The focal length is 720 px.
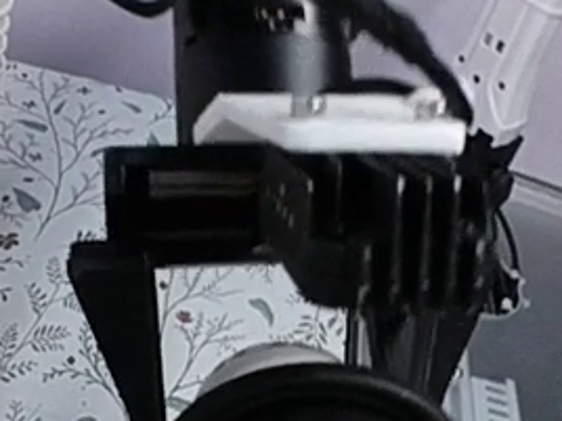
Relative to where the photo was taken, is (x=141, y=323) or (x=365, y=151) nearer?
(x=365, y=151)

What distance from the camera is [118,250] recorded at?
0.177 metres

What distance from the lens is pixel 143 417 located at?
0.596 feet

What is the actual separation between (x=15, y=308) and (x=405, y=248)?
386mm

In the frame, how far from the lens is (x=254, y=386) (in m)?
0.150

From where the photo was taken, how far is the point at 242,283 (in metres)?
0.524

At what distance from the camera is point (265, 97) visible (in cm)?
19.0

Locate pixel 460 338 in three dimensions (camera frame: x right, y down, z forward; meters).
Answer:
(0.053, 0.037, 0.203)

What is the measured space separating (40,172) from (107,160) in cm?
41.3

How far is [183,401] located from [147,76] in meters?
0.421

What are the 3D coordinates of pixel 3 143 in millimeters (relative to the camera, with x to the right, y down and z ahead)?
(-237, -61, 580)

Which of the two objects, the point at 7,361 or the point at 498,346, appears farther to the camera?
the point at 498,346

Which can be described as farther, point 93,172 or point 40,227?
point 93,172

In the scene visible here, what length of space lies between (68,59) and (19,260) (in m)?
0.333

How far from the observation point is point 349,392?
152 mm

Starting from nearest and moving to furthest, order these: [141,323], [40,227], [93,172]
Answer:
[141,323] → [40,227] → [93,172]

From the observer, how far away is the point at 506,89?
1.510ft

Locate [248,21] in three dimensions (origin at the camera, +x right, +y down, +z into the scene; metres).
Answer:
(-0.009, -0.054, 0.201)

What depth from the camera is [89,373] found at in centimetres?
42.1

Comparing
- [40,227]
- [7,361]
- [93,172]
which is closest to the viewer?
[7,361]

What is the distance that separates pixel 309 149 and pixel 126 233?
88 millimetres

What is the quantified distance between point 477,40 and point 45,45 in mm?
477

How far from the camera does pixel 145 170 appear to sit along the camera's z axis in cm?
18.1
